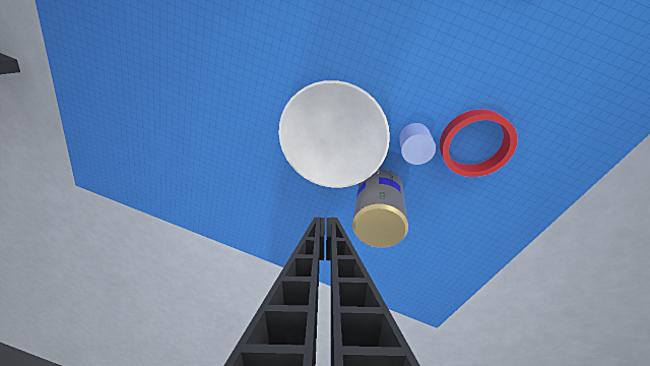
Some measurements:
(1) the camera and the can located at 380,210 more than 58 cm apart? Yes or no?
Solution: no
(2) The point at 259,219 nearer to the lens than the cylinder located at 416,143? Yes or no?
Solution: no
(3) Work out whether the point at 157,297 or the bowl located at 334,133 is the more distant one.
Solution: point at 157,297
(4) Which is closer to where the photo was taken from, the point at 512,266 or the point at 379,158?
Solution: point at 379,158
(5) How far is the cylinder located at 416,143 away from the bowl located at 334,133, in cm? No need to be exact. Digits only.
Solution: 13
